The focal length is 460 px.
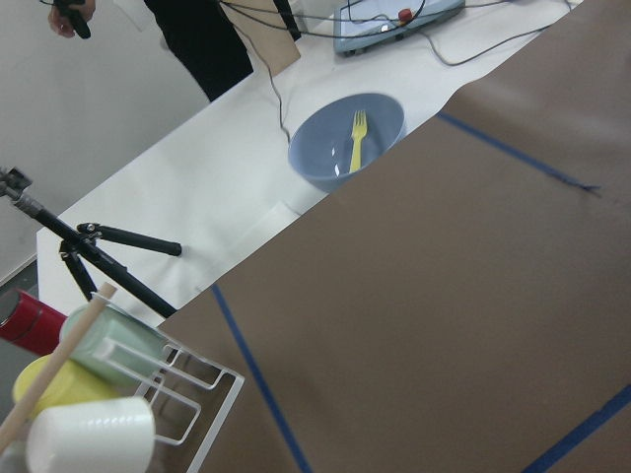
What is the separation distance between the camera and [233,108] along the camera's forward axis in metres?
1.111

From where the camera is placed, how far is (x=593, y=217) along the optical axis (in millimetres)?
456

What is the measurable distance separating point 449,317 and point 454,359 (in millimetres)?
43

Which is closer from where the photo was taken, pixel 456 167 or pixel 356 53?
pixel 456 167

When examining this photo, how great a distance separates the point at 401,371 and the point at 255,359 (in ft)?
0.561

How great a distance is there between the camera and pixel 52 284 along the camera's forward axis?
3.217 feet

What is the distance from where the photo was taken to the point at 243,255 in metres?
0.787

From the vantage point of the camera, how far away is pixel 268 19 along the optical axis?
1039 mm

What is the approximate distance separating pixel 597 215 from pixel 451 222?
14.4cm

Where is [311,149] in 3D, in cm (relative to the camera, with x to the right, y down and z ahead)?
(-0.8, -15.0, 76.3)

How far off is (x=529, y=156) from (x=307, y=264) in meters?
0.292

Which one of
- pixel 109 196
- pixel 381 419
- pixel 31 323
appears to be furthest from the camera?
pixel 109 196

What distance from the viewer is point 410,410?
1.376ft

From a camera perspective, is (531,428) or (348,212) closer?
(531,428)

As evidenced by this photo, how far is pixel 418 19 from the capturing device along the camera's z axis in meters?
0.948

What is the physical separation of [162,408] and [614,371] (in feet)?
1.503

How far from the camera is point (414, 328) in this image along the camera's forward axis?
1.524 feet

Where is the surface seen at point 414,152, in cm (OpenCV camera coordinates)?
(13.1, -11.6, 61.3)

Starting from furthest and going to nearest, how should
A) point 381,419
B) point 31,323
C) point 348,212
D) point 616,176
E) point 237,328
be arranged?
point 31,323
point 348,212
point 237,328
point 616,176
point 381,419

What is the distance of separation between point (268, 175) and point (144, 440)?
1.887ft

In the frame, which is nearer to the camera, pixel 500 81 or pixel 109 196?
pixel 500 81

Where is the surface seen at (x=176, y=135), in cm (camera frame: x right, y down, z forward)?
(-34.8, -26.0, 114.7)

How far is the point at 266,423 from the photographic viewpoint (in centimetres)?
47.1
